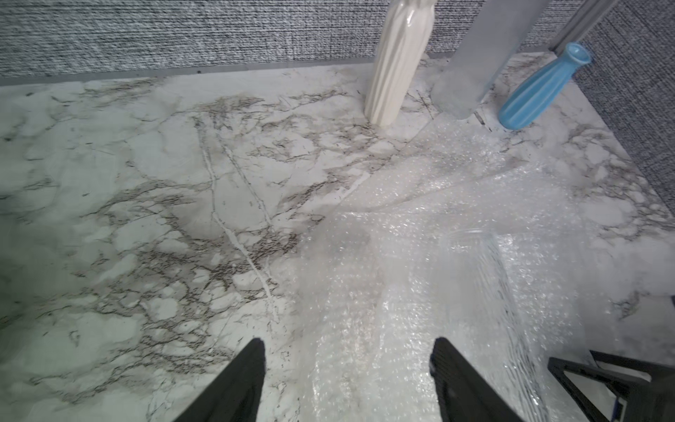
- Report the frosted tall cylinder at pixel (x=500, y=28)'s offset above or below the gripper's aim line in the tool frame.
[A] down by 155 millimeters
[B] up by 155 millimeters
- B
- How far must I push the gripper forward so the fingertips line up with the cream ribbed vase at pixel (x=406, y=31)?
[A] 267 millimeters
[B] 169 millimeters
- A
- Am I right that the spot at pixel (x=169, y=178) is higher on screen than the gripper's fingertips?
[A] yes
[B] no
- A
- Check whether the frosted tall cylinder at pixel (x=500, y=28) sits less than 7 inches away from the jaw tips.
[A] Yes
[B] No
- B
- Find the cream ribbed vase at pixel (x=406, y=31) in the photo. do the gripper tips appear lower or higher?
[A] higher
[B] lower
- B
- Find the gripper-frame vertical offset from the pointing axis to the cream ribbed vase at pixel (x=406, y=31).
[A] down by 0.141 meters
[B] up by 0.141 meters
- B
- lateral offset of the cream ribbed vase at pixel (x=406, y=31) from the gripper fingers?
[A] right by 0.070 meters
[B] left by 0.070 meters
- A
